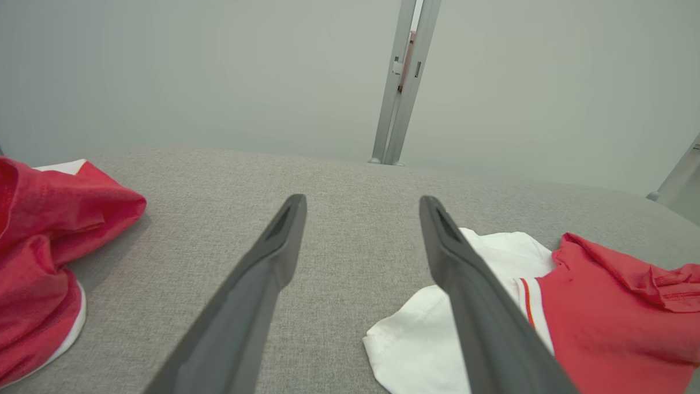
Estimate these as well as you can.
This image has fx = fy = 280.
Find the distance between the white sleeve @ (423, 348) and the camera. Use mm. Answer in JSON.
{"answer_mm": 198}

When you look at this photo, can you tell me which of the two, the point at (329, 153) or the point at (55, 322), is positioned farther away from the camera that took it? Answer in JSON.
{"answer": "point at (329, 153)"}

What's the distance from my viewpoint to the point at (239, 137), in mm? Answer in JSON.
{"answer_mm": 735}

Please identify which of the point at (617, 177) and the point at (176, 331) is nearest the camera. Answer in JSON.
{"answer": "point at (176, 331)"}

So how far is the point at (239, 137) from the point at (324, 340), in mm? Answer in JSON.
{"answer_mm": 652}

Depth comparison between the point at (539, 36) and the point at (324, 340): which is farther? Answer in JSON.
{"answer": "point at (539, 36)"}

How far is the white sleeve @ (423, 348) from the point at (617, 177), in mm? Answer in JSON.
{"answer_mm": 1083}

If you measured straight from the point at (539, 36) to the point at (329, 153) with a ruler, what would you get, in mm? Answer in JSON.
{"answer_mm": 584}

